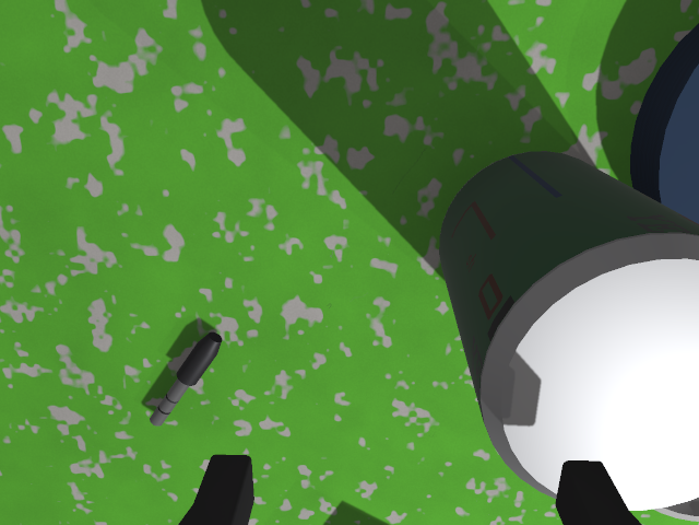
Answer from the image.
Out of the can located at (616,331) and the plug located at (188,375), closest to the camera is the can.
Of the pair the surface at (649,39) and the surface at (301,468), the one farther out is the surface at (301,468).
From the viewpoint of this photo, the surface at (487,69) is 0.202 m away.
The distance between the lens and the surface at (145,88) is 0.211 m.
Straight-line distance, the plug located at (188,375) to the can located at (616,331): 0.184 m.
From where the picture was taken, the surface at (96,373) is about 0.258 m away.
